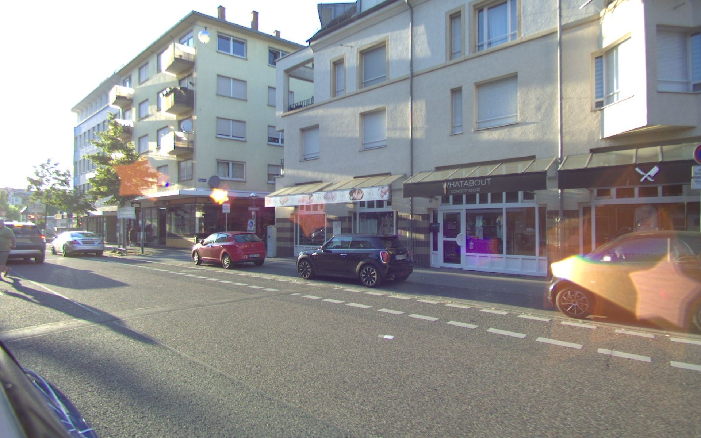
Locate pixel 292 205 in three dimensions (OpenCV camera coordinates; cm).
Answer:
(-241, -55, 1690)

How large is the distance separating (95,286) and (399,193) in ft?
34.2

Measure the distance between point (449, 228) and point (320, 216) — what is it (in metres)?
6.55

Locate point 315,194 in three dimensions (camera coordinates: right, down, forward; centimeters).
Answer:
(-127, -99, 1588)

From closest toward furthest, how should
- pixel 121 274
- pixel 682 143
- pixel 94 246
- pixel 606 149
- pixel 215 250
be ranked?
pixel 682 143 < pixel 606 149 < pixel 121 274 < pixel 215 250 < pixel 94 246

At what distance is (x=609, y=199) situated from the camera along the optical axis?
10324mm

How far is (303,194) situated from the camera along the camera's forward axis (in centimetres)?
1645

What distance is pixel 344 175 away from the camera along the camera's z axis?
16584 millimetres

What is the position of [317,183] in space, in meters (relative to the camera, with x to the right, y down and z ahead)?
(-1.33, -1.61, 17.79)

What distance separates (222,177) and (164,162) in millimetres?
5991

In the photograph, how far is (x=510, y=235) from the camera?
12217mm

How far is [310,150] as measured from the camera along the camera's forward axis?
731 inches

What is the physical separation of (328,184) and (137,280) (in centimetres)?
919

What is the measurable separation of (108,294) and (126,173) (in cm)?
1787

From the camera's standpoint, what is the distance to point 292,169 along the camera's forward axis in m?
19.0

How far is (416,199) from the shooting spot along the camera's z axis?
46.3 ft

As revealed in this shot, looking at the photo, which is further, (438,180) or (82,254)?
(82,254)

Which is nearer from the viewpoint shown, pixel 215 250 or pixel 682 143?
pixel 682 143

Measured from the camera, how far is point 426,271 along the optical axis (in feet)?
43.3

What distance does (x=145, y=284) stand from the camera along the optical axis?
9705 millimetres

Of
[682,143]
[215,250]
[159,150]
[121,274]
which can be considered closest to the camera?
[682,143]

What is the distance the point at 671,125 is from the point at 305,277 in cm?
1040

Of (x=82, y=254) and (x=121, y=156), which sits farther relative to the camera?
(x=121, y=156)
